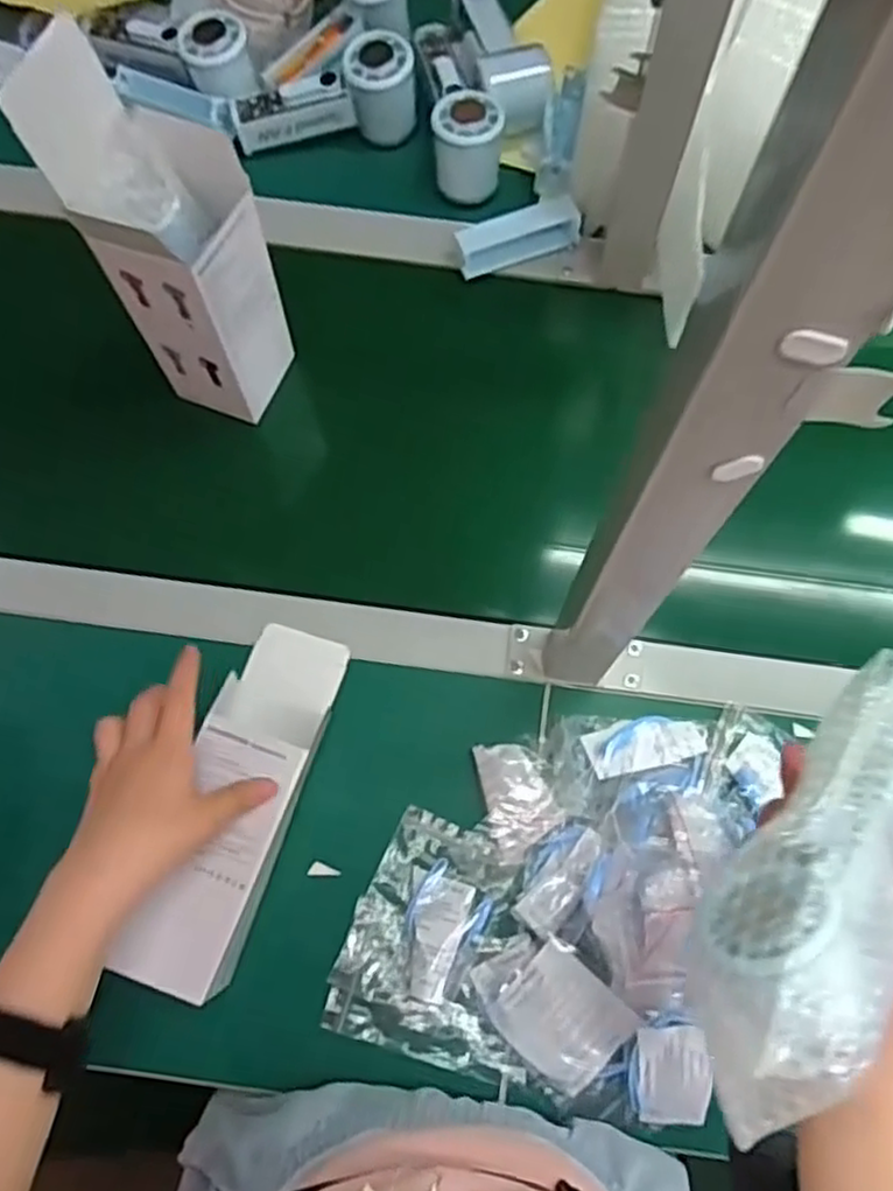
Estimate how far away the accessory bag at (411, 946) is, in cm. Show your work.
Opposite edges: (425, 809), (425, 1064)
Actual span ≈ 17.3 cm
Span in the image = 1064 - 809 = 255 px
Focal length ≈ 790 px
Distance = focal length × actual span / span in the image = 790 × 17.3 / 255 = 53.6 cm
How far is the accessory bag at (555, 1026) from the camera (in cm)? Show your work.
Opposite edges: (490, 957), (603, 1070)
Actual span ≈ 10.5 cm
Span in the image = √((603 - 490)² + (1070 - 957)²) = 160 px
Distance = focal length × actual span / span in the image = 790 × 10.5 / 160 = 51.8 cm
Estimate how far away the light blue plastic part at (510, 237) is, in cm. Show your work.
Opposite edges: (458, 256), (581, 217)
Actual span ≈ 10.6 cm
Span in the image = √((581 - 458)² + (256 - 217)²) = 129 px
Distance = focal length × actual span / span in the image = 790 × 10.6 / 129 = 64.9 cm
